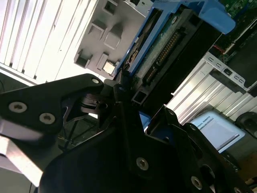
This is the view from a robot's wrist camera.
depth reading for the disk at (168,48) ... 0.106 m
which nearer the spot at (13,36) vs the spot at (185,113) ... The spot at (13,36)
range to the spot at (71,72) ... 0.521 m
estimated 3D distance, the spot at (113,57) to the disk at (168,48) ... 0.392 m
the spot at (63,49) compared to the spot at (183,167), nearer ... The spot at (183,167)
